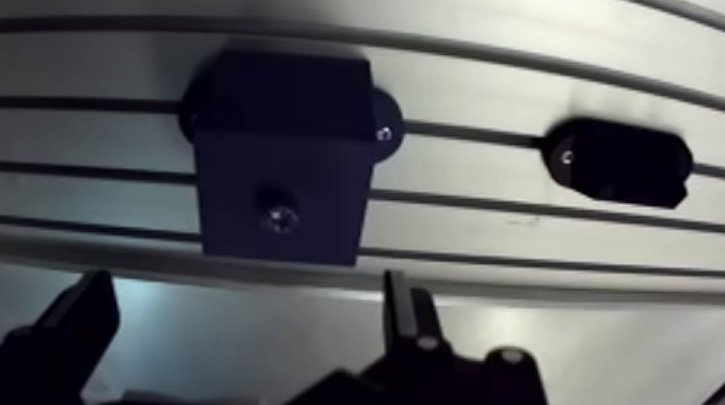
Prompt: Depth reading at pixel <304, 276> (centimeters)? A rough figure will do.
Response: Approx. 37 cm

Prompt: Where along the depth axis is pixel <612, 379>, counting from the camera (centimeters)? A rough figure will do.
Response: Approx. 47 cm

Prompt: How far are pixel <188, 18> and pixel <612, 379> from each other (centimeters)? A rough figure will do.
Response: Approx. 47 cm

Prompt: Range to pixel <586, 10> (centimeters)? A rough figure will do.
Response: Approx. 25 cm

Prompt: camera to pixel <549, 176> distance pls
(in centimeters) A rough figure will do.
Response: Approx. 31 cm

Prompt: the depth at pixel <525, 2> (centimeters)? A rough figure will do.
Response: Approx. 25 cm

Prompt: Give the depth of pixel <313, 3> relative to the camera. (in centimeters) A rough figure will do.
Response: Approx. 25 cm

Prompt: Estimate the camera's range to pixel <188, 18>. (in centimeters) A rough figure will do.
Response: Approx. 26 cm

